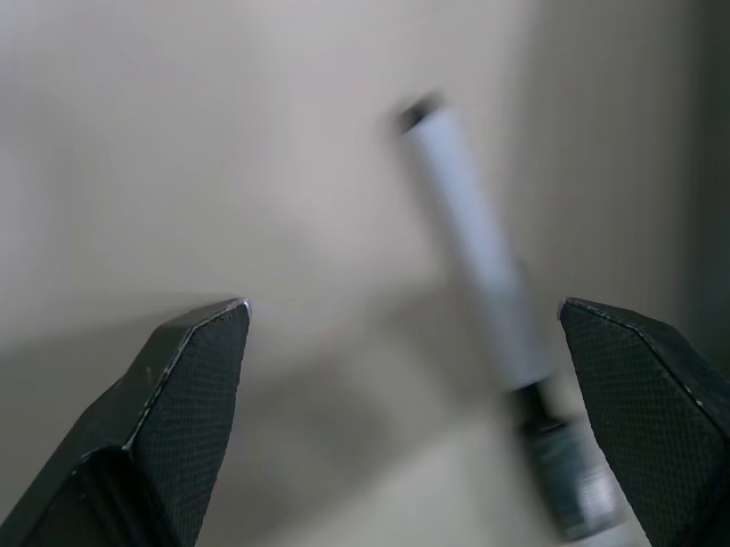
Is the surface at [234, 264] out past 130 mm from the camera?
No
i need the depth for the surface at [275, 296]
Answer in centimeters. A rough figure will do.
About 10 cm
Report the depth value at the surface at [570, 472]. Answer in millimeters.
About 106 mm
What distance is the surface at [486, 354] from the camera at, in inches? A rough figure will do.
About 4 in
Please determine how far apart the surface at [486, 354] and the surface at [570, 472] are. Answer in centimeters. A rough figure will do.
About 3 cm
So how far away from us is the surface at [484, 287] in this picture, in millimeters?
About 109 mm
